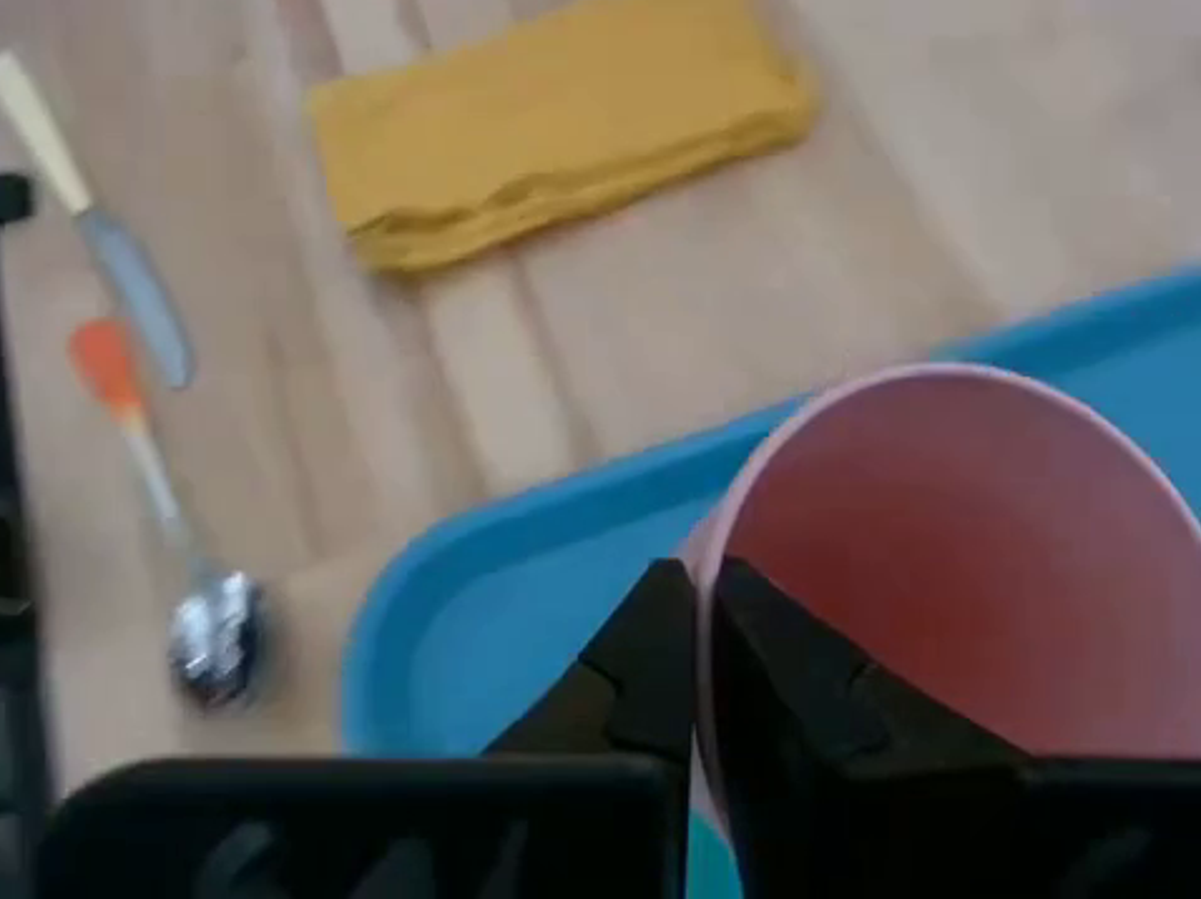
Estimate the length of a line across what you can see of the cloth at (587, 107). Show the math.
True size ~ 22.7 cm
Endpoints: (331, 191), (775, 46)
Size in the image = sqrt((775 - 331)**2 + (191 - 46)**2) = 467 px
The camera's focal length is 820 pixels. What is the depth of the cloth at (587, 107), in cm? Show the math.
Depth = focal length * true size / size in the image = 820 * 22.7 / 467 = 39.9 cm
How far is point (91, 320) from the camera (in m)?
0.365
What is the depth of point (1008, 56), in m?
0.413
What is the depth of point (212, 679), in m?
0.293
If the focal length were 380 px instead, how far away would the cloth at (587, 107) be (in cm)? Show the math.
Depth = focal length * true size / size in the image = 380 * 22.7 / 467 = 18.5 cm
